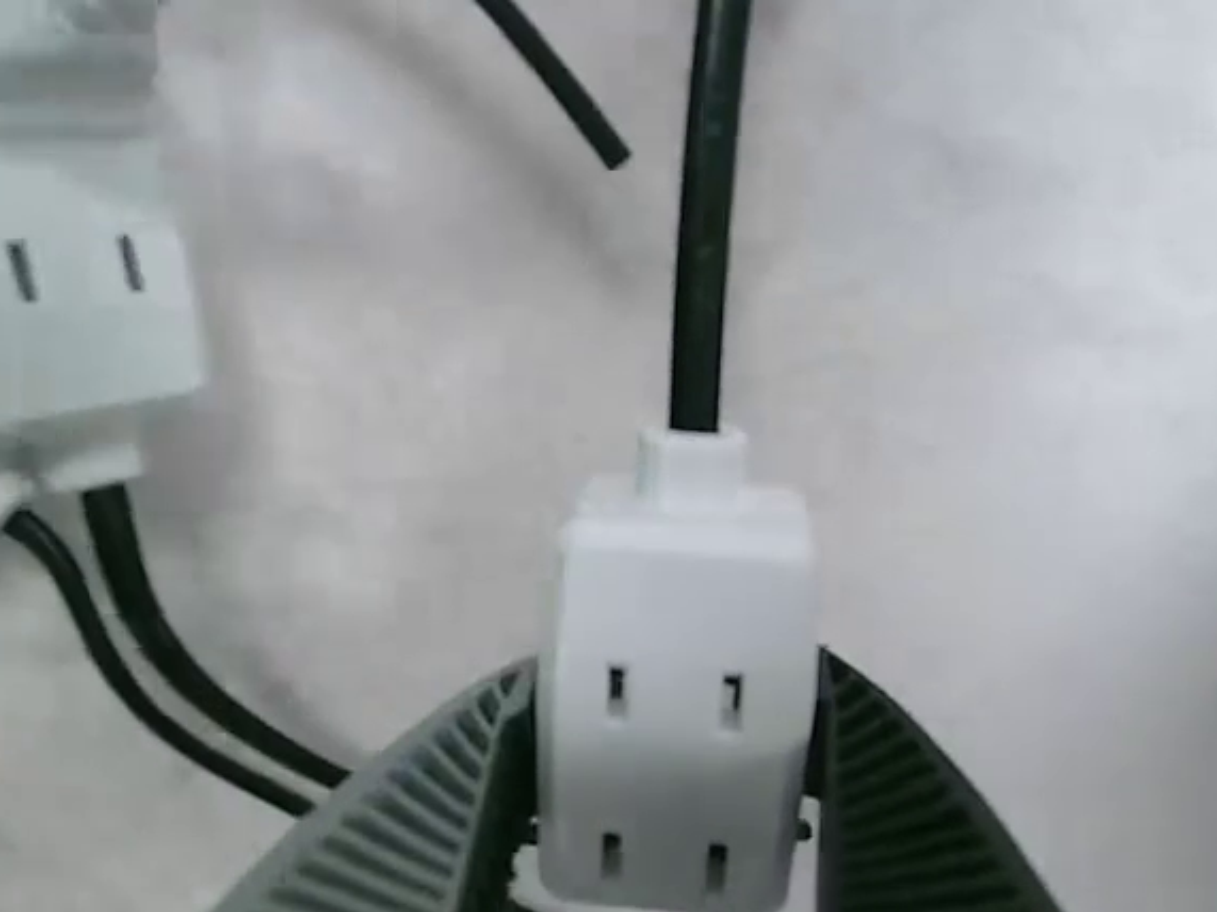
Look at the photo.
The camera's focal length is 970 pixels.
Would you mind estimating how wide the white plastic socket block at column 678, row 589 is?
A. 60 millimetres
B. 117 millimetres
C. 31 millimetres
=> C
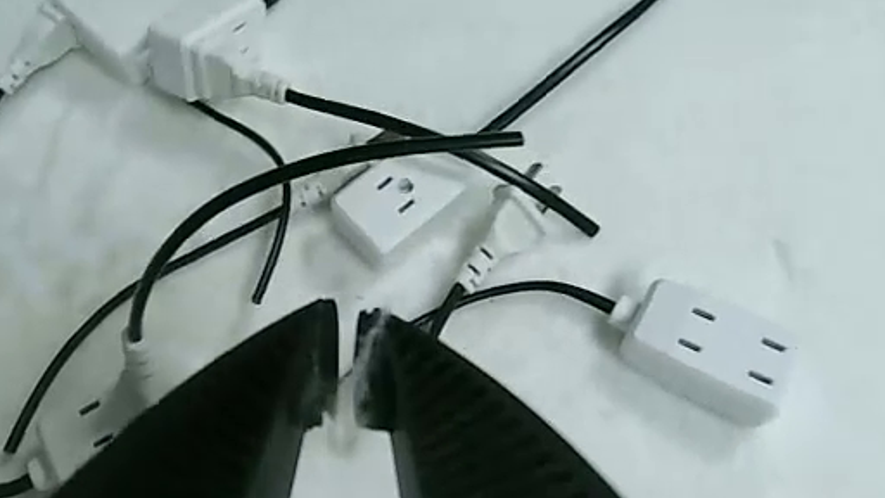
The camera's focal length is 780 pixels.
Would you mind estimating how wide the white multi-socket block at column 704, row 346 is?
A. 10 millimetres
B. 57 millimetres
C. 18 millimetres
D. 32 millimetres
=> D
